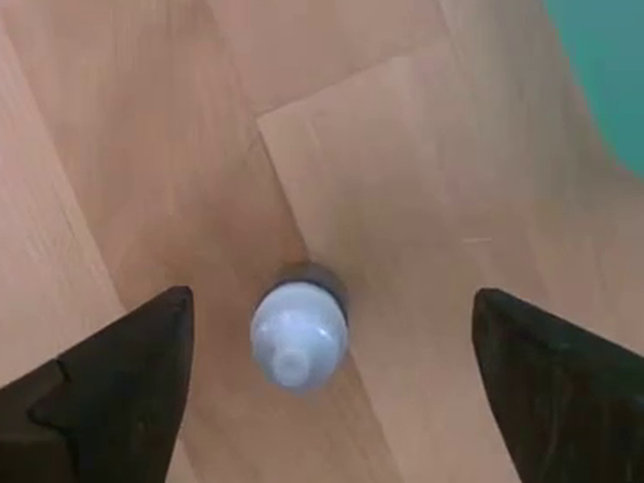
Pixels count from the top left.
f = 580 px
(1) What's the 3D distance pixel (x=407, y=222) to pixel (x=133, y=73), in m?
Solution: About 0.074 meters.
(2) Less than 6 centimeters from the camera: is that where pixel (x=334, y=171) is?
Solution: No.
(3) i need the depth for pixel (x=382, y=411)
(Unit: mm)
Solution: About 141 millimeters.
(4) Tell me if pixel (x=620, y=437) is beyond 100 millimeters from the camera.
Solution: No.
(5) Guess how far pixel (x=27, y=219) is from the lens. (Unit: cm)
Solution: About 13.9 centimeters.
